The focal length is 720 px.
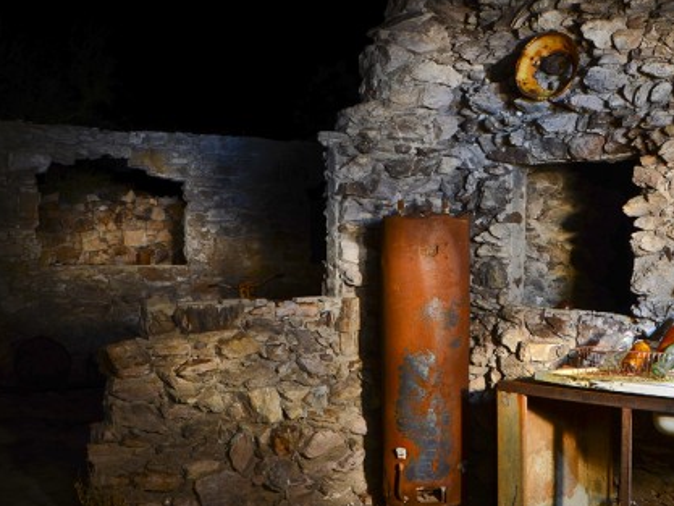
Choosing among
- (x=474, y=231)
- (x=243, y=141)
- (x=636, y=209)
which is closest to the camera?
(x=636, y=209)

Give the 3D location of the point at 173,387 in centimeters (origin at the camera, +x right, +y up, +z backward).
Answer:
(-105, -87, -475)

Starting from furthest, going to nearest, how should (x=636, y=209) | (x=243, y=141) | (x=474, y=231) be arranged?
(x=243, y=141) > (x=474, y=231) > (x=636, y=209)

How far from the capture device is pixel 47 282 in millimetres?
8175

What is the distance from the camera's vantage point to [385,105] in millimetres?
5155

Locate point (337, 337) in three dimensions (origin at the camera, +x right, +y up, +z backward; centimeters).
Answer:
(0, -60, -516)

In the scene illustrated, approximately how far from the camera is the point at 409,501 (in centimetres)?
457

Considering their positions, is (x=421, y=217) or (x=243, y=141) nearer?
(x=421, y=217)

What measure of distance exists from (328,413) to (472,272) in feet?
4.66

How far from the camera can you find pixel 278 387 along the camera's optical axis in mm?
5014

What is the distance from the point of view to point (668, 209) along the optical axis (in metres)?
4.12

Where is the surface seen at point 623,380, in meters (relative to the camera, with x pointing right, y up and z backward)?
(1.49, -0.67, -3.66)

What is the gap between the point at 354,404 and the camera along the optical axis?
5.19m

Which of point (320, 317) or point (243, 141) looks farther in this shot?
point (243, 141)

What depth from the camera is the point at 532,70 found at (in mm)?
4703

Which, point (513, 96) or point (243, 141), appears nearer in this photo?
point (513, 96)

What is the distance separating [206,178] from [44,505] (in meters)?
4.50

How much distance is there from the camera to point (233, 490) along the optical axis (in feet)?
15.9

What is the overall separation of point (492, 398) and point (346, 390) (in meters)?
1.03

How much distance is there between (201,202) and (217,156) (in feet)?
1.94

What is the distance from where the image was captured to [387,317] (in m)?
4.69

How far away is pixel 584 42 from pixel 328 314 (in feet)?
8.11

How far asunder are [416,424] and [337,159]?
195cm
